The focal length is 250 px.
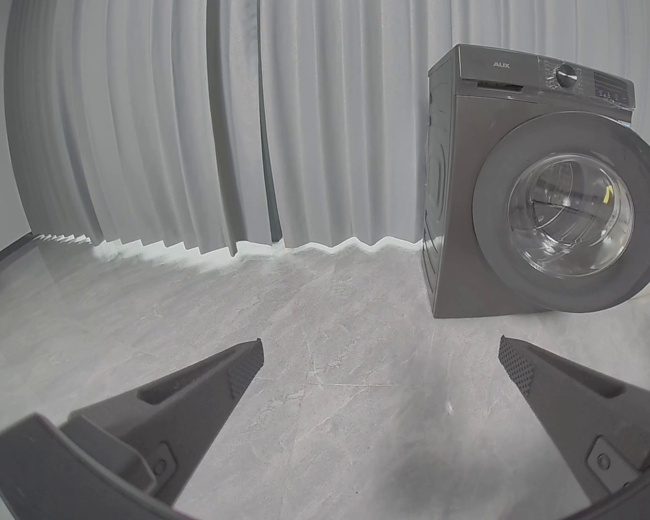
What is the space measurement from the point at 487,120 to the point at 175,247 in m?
1.75

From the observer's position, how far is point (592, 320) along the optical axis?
61.1 cm

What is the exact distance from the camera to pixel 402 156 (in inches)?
40.22

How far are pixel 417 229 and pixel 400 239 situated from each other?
0.11 metres

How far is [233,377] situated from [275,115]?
3.779ft

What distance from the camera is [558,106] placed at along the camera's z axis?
36.7 centimetres

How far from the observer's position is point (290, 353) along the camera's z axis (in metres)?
0.81

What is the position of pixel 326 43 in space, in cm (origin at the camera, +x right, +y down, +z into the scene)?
(-3.2, -89.4, 81.8)

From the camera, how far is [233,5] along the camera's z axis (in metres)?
0.71

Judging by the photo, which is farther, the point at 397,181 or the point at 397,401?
the point at 397,181

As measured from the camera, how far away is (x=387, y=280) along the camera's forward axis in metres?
1.06

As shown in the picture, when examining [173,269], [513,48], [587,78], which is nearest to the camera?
[587,78]

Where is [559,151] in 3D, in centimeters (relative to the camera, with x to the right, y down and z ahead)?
(59.9, -26.3, 42.4)

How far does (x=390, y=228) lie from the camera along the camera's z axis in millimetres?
1263

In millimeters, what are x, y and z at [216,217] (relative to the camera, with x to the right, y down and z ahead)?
(-533, -192, 1186)

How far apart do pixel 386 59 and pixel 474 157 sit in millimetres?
675

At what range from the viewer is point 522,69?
35.2cm

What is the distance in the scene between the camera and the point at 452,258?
26.44 inches

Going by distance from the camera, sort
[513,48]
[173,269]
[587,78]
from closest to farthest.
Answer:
[587,78]
[513,48]
[173,269]

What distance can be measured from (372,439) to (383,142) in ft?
3.61

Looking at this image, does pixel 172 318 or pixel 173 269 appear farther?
pixel 173 269

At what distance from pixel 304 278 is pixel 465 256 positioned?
0.71 m

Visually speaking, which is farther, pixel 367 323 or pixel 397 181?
pixel 397 181
